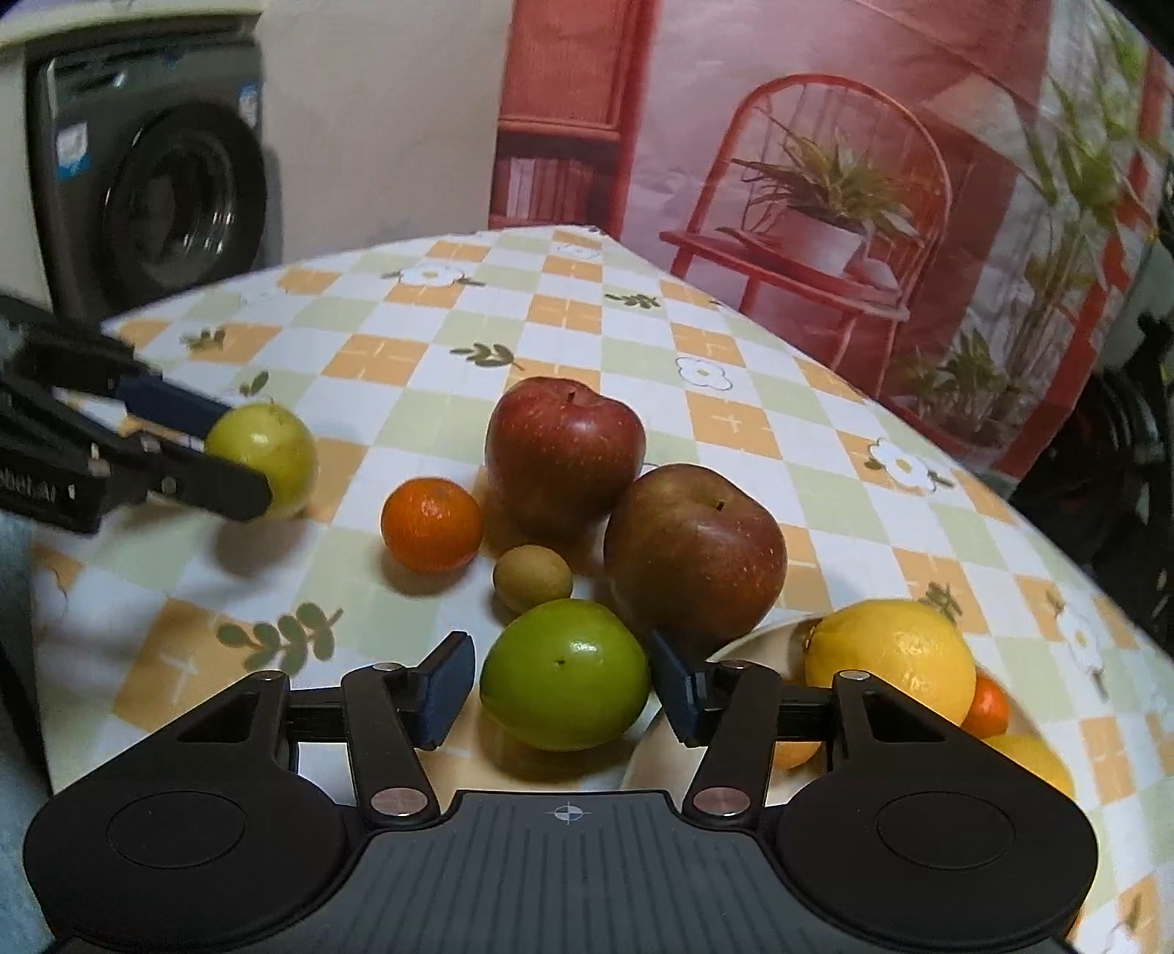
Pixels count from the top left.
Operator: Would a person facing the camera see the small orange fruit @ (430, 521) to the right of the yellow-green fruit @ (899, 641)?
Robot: yes
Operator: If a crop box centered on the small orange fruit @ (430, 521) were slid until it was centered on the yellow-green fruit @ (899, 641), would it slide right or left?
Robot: right
